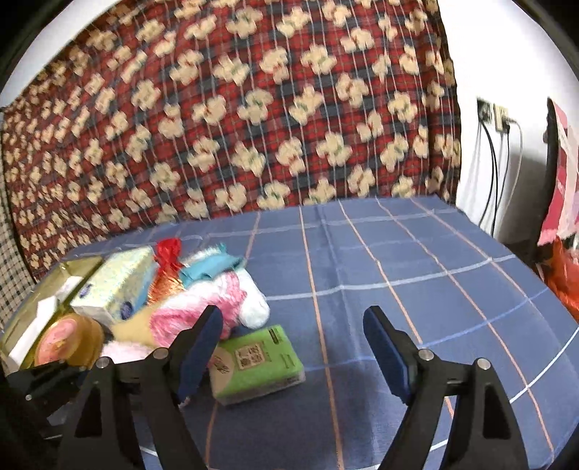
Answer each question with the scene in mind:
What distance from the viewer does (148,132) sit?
360 mm

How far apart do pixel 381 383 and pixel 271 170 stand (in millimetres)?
433

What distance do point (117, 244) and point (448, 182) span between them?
0.843m

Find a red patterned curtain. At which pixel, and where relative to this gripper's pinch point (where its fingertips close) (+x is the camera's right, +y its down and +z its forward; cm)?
(253,109), offset (-7.8, -31.6, 24.7)

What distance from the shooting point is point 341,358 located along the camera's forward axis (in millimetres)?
164

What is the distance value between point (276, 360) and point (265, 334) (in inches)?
1.06

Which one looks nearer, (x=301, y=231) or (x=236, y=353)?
(x=236, y=353)

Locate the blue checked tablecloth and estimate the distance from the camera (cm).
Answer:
[398,260], 27.2 cm

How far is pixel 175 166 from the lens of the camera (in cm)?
41.7

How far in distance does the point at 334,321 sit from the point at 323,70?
457 mm

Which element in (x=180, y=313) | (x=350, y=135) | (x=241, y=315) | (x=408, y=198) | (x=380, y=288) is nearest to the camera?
(x=180, y=313)

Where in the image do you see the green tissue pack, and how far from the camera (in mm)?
(253, 365), 141 mm

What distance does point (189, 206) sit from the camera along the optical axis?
0.479 meters

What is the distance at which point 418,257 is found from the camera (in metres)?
0.273

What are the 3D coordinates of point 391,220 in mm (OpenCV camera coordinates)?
(182, -53, 380)

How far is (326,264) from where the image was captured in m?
0.285

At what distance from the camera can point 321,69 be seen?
34.2 cm

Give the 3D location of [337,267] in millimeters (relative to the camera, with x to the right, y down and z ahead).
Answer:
(57, 23, 277)

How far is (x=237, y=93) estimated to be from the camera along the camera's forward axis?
1.164ft

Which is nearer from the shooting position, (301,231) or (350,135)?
(301,231)
